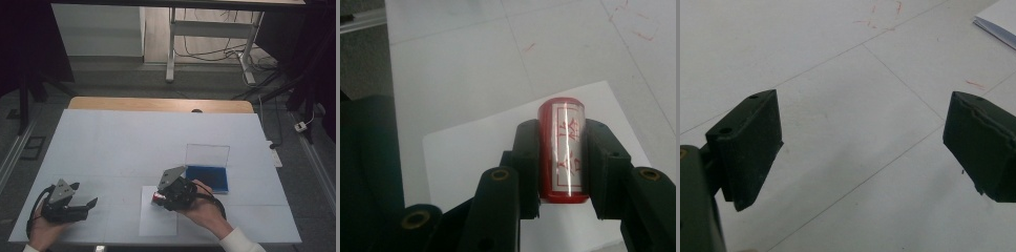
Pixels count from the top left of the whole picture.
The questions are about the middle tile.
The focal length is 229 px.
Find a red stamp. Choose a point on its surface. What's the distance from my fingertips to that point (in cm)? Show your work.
Where the fingertips would meet: at (558, 139), depth ~ 11.2 cm
Red stamp: at (563, 153), depth ~ 9.1 cm
Forward = object depth - fingertip depth = 9.1 - 11.2 = -2.1 cm
Right of the fingertips ~ 0.0 cm
Down from the fingertips ~ 0.5 cm
Total distance = sqrt(forward**2 + right**2 + down**2) = sqrt((-2.1)**2 + 0.0**2 + 0.5**2) = 2.2 cm
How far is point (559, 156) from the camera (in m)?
0.09
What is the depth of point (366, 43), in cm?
94.1
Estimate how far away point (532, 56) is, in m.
0.20
